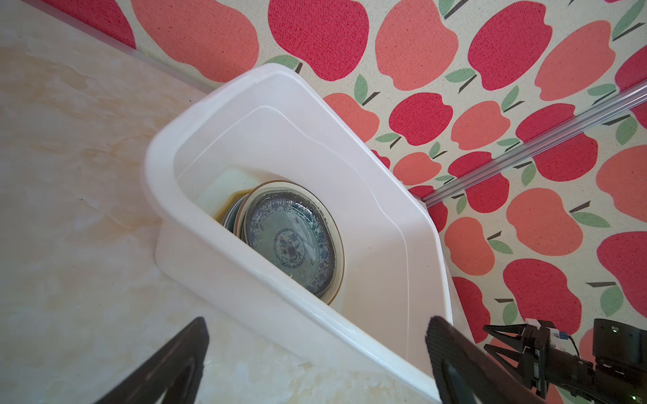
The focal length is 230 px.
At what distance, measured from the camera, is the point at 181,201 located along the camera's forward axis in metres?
0.130

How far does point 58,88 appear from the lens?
0.886 feet

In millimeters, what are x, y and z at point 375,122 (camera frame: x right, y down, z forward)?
(145, -182, 578)

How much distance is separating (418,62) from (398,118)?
0.132m

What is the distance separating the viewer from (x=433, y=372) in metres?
0.092

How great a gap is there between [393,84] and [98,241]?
549mm

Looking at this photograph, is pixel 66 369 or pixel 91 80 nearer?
pixel 66 369

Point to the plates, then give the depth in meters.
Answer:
(291, 238), 0.327 meters

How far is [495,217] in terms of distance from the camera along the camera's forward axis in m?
0.734

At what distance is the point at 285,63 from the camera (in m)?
0.433

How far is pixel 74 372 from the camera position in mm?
189

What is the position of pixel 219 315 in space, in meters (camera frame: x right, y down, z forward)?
(-0.121, 0.133, 0.274)

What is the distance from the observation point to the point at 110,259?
0.234m

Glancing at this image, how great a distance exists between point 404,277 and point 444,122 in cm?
46.6

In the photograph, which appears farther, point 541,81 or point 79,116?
point 541,81

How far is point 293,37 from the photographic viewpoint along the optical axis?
39.9 centimetres

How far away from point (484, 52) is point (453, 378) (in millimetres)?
592

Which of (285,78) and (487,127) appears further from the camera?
(487,127)

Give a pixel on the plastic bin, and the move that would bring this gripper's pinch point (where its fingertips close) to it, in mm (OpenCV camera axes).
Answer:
(402,223), offset (134, -12, 268)
